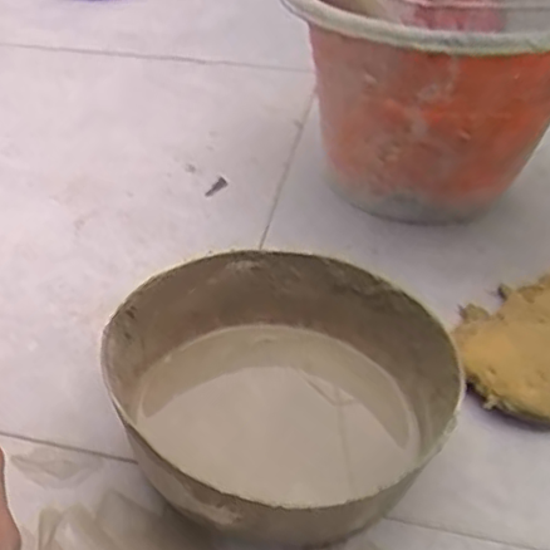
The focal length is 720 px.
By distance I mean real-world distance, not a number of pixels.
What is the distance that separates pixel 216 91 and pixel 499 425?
49.2 cm

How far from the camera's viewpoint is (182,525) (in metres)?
0.369

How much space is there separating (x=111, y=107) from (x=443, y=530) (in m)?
0.551

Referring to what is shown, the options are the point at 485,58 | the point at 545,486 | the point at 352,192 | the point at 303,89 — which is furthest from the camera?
the point at 303,89

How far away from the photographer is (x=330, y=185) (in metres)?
0.648

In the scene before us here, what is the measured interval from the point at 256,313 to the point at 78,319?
0.129 metres

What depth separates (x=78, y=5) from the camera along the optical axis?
1.026 meters

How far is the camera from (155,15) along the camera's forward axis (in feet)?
3.262

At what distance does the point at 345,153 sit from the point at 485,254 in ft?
0.443

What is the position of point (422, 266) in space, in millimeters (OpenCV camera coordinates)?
(114, -4, 611)

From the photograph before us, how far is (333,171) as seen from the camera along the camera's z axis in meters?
0.636

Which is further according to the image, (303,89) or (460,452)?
(303,89)

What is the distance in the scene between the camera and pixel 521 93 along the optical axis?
1.773ft

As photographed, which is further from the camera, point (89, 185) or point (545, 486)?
point (89, 185)

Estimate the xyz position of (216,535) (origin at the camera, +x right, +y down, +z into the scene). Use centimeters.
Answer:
(-3.0, 13.6, 36.3)

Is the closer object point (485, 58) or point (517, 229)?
point (485, 58)

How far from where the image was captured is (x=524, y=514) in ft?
1.308

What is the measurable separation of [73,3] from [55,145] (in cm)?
41.6

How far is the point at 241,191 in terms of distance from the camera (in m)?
0.651

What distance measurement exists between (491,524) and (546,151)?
1.613 ft

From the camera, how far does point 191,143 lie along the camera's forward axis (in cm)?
71.1

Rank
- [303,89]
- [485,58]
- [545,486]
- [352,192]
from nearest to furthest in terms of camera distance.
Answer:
[545,486], [485,58], [352,192], [303,89]

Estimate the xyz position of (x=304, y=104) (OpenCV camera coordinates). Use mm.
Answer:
(24, -162, 759)
